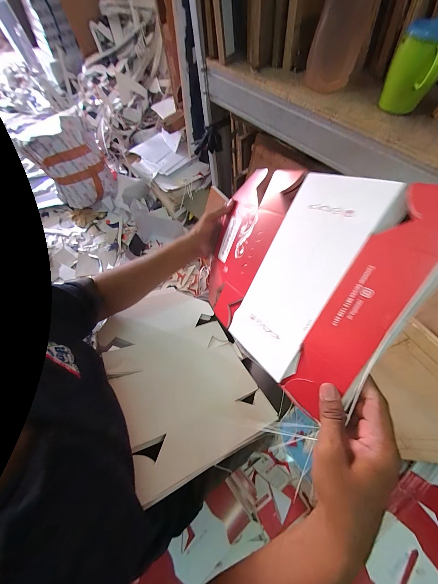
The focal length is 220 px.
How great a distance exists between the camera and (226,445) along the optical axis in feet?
1.207

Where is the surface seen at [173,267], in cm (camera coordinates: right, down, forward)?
(-10.1, -5.4, 48.5)

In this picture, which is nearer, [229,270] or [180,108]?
[229,270]

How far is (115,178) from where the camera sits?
1.549 meters

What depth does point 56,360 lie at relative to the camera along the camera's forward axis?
28.2 cm

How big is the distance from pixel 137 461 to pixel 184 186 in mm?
1121

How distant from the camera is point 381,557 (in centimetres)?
50.9

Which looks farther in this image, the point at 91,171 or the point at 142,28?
the point at 142,28

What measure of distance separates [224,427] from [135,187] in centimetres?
147.8

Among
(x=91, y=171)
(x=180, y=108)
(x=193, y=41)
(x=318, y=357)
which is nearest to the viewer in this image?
(x=318, y=357)

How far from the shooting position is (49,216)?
145.3 centimetres

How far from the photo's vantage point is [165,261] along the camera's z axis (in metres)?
0.476

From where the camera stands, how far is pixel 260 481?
29.15 inches

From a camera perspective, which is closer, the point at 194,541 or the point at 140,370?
the point at 140,370

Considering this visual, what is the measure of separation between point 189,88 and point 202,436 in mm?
1084

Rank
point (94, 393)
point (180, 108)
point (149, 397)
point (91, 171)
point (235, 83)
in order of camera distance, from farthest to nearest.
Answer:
point (91, 171), point (180, 108), point (235, 83), point (149, 397), point (94, 393)

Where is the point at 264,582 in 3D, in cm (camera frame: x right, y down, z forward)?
(4.8, 30.4, 23.1)

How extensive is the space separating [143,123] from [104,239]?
2.794 feet

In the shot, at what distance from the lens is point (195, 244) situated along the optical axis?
47.9 centimetres

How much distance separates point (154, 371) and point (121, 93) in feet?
6.115

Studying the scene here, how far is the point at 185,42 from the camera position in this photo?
73.0 centimetres

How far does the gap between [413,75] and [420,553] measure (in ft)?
3.111

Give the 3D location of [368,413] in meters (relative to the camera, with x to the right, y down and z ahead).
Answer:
(0.148, 0.121, 0.219)
